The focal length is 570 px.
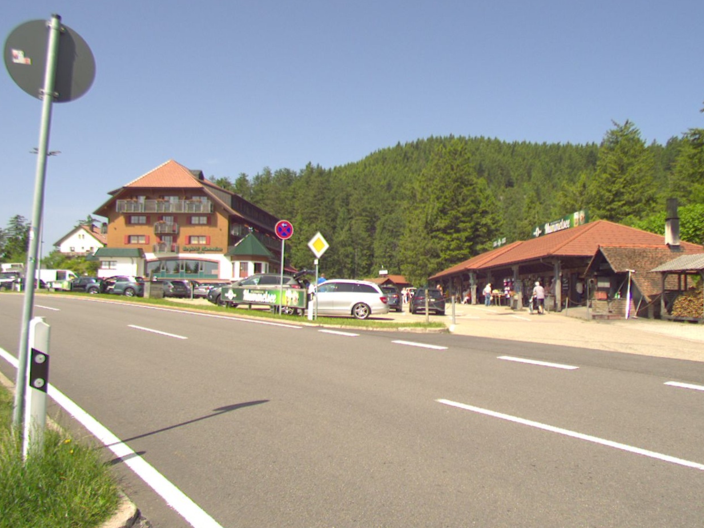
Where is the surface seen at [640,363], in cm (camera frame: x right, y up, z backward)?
(527, -176, -1007)

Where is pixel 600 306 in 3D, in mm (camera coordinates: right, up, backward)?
(13521, -2255, -30046)

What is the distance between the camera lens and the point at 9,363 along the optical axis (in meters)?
9.95

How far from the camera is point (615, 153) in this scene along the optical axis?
67.1 metres

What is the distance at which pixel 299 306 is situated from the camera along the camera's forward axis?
1850 centimetres

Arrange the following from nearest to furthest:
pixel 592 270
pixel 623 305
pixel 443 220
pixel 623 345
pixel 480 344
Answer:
1. pixel 480 344
2. pixel 623 345
3. pixel 623 305
4. pixel 592 270
5. pixel 443 220

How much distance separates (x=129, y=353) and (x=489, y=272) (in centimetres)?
3685

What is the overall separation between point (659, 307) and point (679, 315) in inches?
101

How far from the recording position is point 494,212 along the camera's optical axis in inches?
2989

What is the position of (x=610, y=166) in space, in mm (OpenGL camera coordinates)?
(31401, 11439, -66916)

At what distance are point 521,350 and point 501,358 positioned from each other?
6.72 feet

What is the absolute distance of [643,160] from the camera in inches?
2624

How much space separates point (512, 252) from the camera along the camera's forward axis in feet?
155

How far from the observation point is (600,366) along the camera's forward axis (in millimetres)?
9273

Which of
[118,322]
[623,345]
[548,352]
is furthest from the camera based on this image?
[118,322]

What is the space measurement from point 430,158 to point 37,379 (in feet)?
237

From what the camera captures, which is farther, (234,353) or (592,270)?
(592,270)

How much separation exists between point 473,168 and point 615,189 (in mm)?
17913

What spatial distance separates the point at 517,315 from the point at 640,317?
20.4 ft

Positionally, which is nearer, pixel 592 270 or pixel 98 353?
pixel 98 353

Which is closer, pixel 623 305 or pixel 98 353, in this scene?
pixel 98 353

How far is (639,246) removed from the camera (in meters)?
32.9

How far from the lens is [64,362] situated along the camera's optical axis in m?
9.93
